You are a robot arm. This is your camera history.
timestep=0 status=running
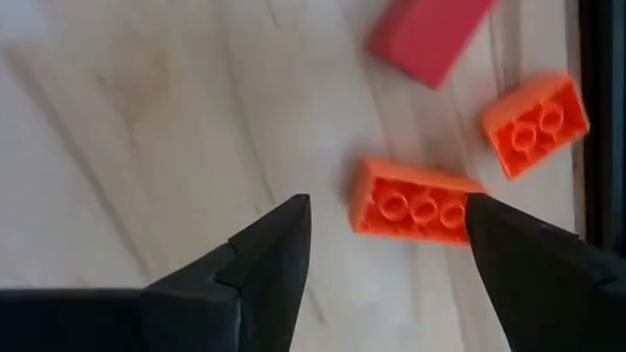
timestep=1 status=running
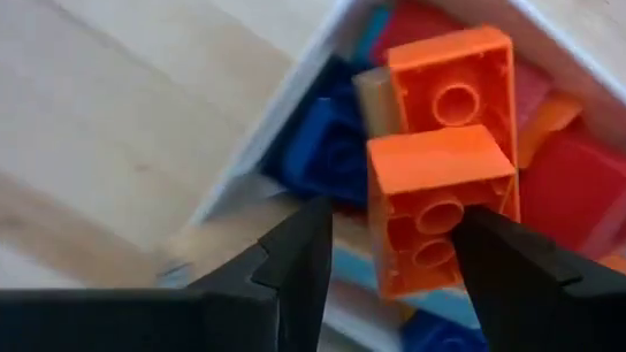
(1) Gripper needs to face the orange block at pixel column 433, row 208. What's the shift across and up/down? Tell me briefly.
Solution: 0.7 centimeters to the right and 0.9 centimeters up, roughly.
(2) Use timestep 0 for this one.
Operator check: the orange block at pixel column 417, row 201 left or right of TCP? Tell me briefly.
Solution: Right, I think.
